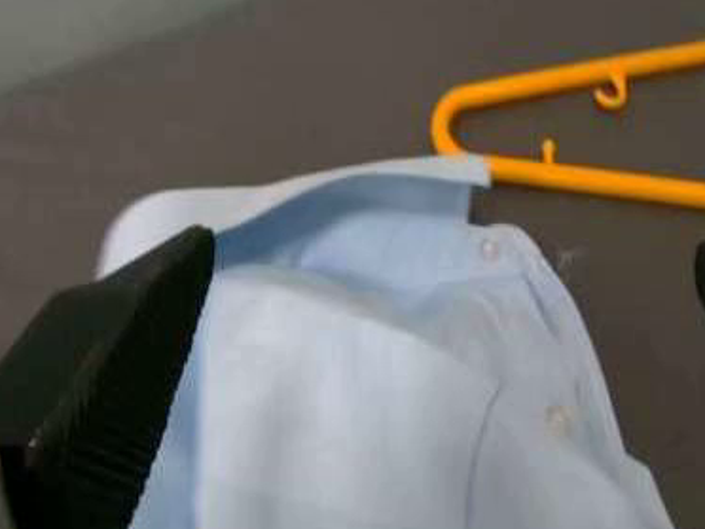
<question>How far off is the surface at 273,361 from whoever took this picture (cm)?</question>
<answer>approximately 23.3 cm</answer>
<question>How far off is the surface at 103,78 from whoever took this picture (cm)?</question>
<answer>approximately 42.2 cm</answer>
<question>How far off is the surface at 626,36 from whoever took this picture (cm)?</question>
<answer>approximately 36.0 cm</answer>
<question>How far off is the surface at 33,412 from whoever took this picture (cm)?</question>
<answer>approximately 7.9 cm</answer>
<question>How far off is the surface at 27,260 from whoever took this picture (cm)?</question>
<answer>approximately 36.5 cm</answer>
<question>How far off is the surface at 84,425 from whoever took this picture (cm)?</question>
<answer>approximately 8.1 cm</answer>
